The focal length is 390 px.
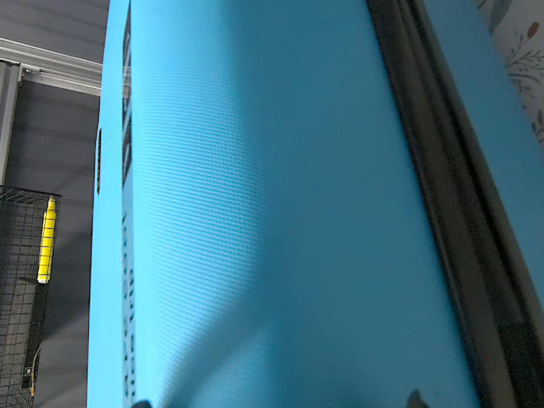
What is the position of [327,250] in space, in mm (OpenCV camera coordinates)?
(15, 12, 105)

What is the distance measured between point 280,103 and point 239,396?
7.4cm

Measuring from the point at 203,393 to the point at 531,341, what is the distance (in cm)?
10.0

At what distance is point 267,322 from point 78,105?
0.788 metres

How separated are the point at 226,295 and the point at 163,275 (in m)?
0.020

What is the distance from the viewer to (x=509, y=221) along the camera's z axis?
0.148 m

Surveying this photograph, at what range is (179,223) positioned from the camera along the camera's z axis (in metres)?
0.105

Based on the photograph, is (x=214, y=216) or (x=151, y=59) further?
(x=151, y=59)

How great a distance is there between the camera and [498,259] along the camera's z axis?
126 mm

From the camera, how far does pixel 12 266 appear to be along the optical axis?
668mm

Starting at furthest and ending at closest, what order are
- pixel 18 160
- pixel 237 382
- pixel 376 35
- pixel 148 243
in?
pixel 18 160 > pixel 376 35 > pixel 148 243 > pixel 237 382

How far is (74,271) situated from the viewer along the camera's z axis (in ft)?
2.370

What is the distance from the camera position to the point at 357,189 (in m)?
0.116

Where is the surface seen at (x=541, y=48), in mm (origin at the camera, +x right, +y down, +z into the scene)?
(160, -86, 223)

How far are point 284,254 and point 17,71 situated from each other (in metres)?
0.788

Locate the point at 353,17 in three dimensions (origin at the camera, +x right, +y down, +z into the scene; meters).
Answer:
(0.030, -0.064, 0.141)

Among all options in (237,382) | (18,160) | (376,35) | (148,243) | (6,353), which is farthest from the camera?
(18,160)

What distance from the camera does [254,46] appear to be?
0.116m

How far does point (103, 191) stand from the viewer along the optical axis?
0.186 metres

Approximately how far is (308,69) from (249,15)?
2.4 cm

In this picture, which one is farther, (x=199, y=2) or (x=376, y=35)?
(x=376, y=35)

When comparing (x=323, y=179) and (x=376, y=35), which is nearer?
(x=323, y=179)

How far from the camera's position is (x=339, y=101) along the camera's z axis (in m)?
0.124
